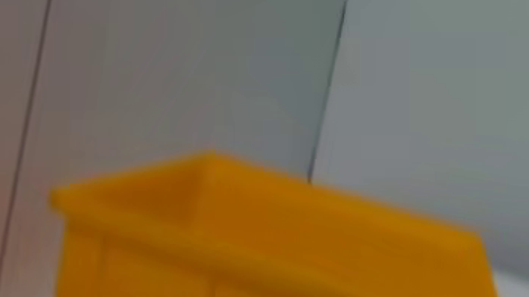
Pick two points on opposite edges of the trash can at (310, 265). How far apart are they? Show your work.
Real span ~ 22.4 cm
Endpoints: (59, 265), (488, 265)
Span in pixels = 488 - 59 = 429 px
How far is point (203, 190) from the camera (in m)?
0.57
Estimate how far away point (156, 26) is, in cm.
63.8
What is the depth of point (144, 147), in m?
0.66
